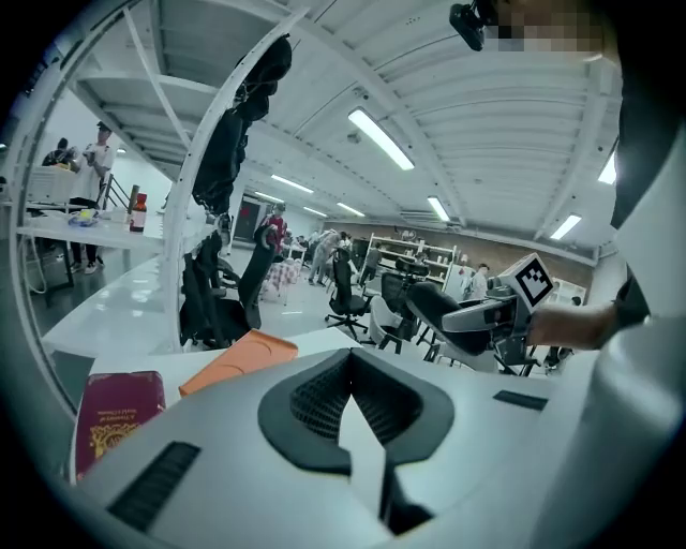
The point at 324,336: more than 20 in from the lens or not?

Yes

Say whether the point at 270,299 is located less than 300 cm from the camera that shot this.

Yes

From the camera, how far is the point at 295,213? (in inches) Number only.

199.9

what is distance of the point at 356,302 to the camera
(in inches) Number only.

83.3

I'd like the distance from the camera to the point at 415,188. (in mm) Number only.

3176

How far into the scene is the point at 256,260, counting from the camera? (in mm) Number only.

1117

